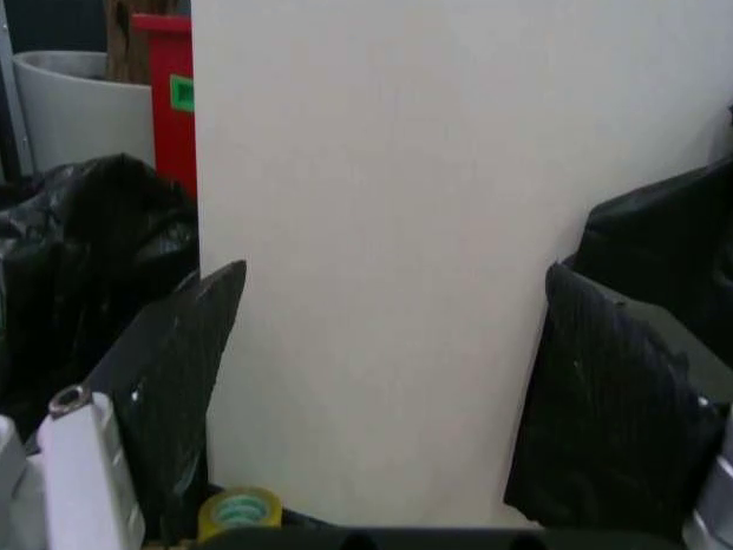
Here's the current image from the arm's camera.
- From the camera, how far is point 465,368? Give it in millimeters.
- 506 millimeters.
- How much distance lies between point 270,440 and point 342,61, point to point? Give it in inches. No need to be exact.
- 17 inches.
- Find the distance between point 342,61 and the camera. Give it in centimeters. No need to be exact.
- 43 centimeters.
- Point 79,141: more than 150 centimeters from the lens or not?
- No.
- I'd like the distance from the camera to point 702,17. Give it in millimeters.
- 361 millimeters.
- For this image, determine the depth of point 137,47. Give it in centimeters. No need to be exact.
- 80 centimeters.
